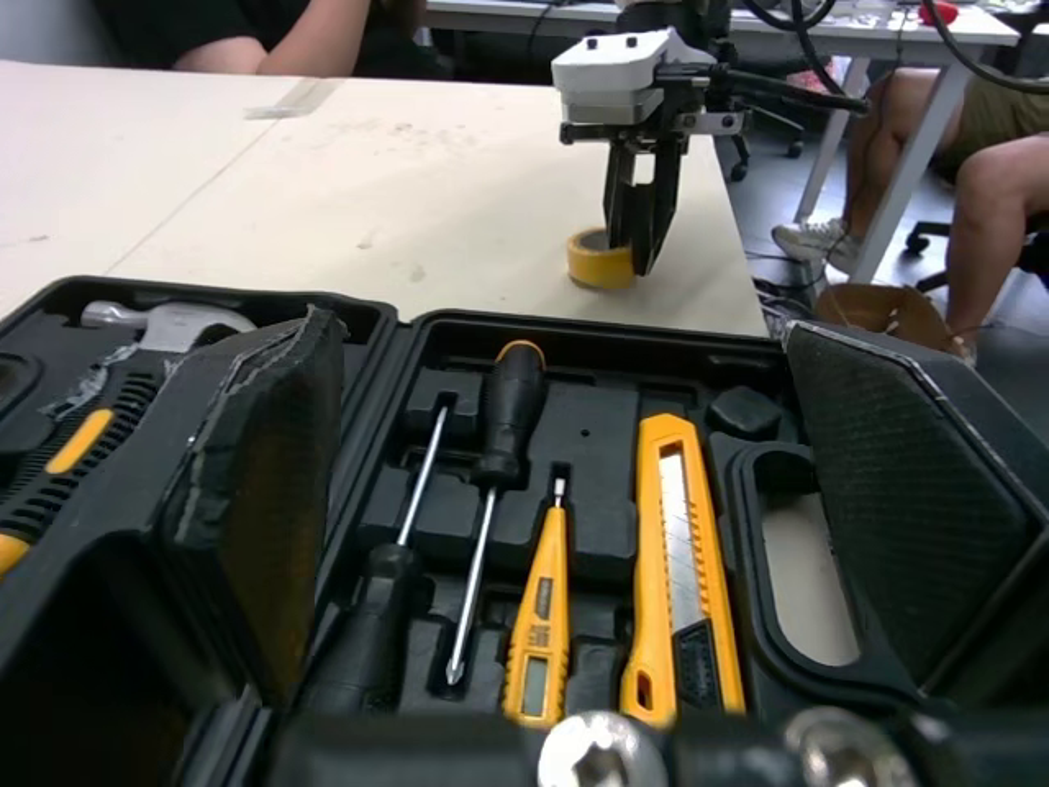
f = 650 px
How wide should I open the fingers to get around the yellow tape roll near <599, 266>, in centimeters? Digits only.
3.8
